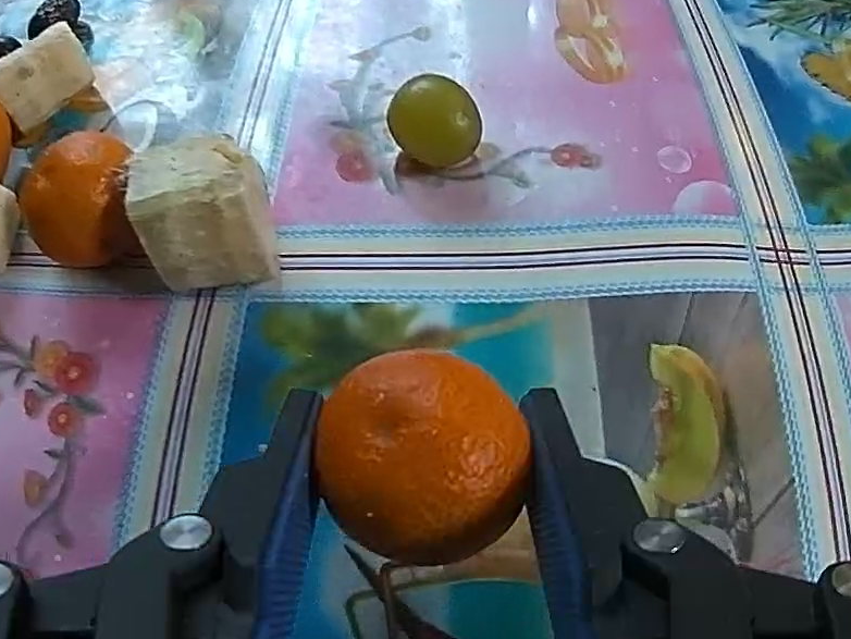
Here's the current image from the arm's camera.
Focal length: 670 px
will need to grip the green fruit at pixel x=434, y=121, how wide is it 2.3 centimeters
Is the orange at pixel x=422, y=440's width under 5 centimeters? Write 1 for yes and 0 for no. 1
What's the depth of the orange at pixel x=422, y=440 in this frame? 9.3 centimeters
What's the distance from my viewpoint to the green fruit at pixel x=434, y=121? 17.1 centimeters
